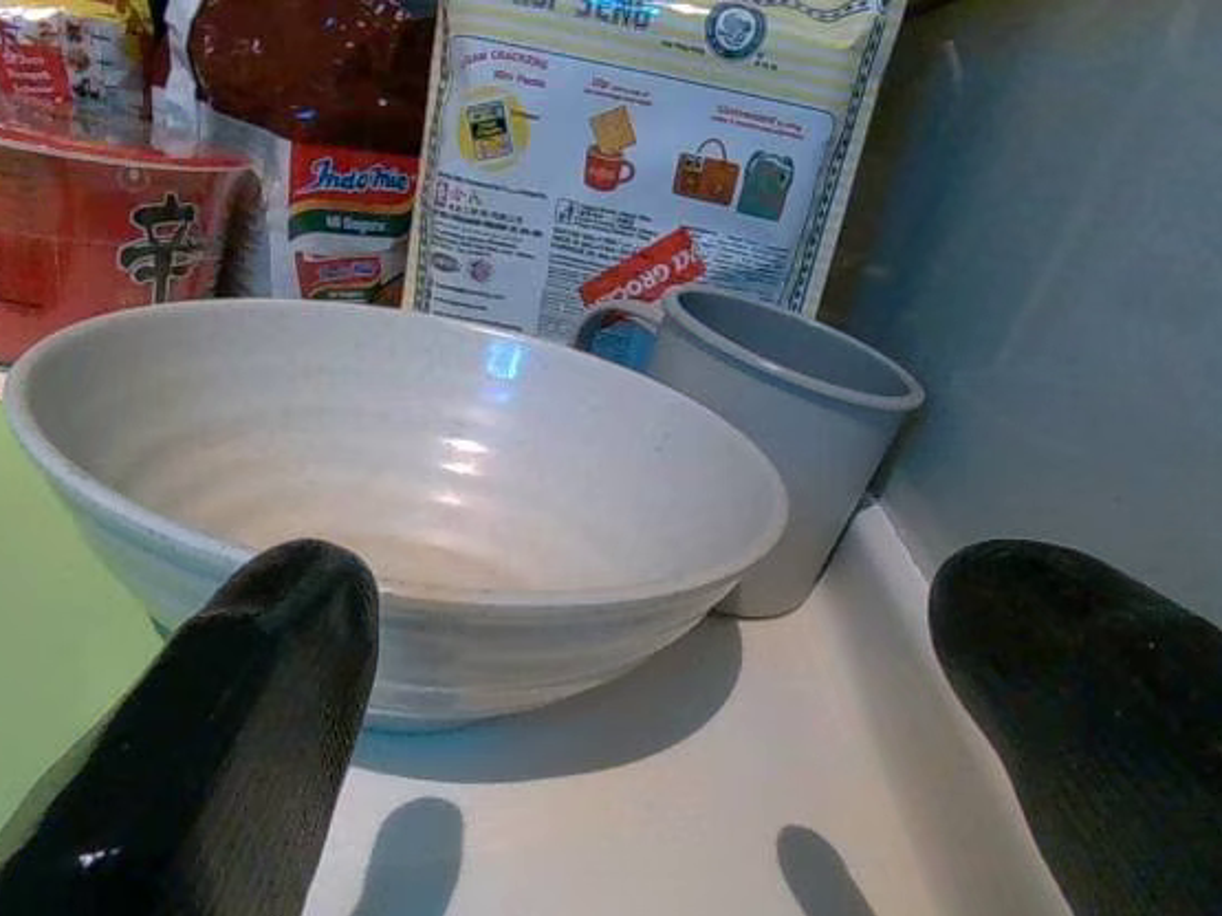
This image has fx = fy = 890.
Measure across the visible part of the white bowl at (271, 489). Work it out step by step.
True span ≈ 12.1 cm
Edge pixels: (17, 434), (727, 588)
Span in pixels = √((727 - 17)² + (588 - 434)²) = 727 px
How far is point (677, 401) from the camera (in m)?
0.252
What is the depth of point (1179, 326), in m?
0.171
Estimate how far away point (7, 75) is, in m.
0.382
